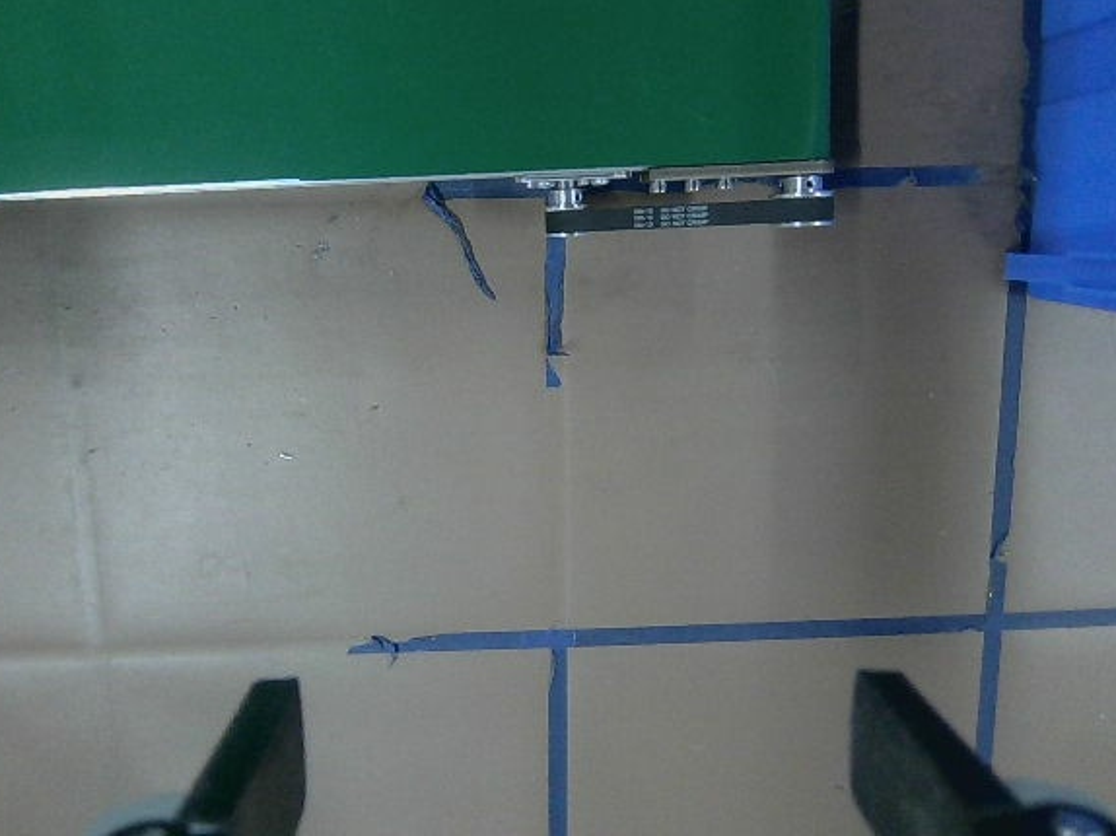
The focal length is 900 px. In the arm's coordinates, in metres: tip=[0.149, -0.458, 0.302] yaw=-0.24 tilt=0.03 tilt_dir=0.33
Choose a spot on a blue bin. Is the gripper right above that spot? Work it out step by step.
Blue bin: pixel (1074, 261)
Where the gripper would land: (514, 425)
Offset right in the image ≈ 0.253 m
Offset up in the image ≈ 0.078 m
Image right, in the arm's axes = (cos(yaw), sin(yaw)) = (cos(-0.24), sin(-0.24)) = (0.971, -0.238)
Image up, in the arm's axes = (-sin(yaw), cos(yaw)) = (0.238, 0.971)
Move = offset right * image right + offset up * image up = 0.253 * (0.971, -0.238) + 0.078 * (0.238, 0.971) = (0.264, 0.016) m
New position = tip + move = (0.149, -0.458) + (0.264, 0.016) = (0.413, -0.442) m
Length of the move = sqrt(0.264^2 + 0.016^2) = 0.264 m
Lined up (within 0.02 m)? 0.264 >= 0.02, so no
